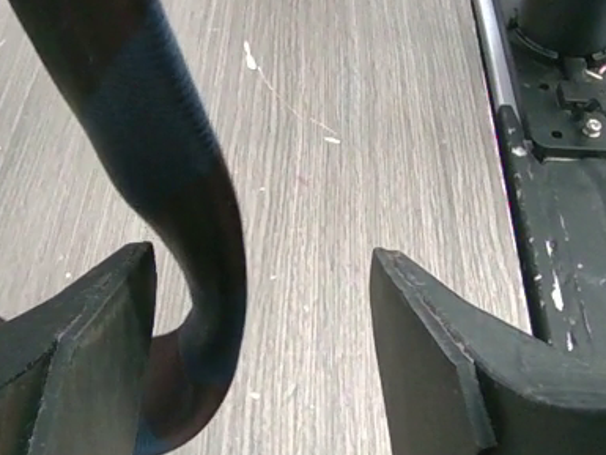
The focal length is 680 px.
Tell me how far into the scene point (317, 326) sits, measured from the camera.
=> Around 13.0 inches
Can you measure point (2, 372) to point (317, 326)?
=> Around 10.1 inches
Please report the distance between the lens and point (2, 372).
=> Around 3.1 inches
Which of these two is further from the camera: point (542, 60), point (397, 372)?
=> Point (542, 60)
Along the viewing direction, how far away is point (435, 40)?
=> Around 18.0 inches
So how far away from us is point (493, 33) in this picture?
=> Around 18.0 inches
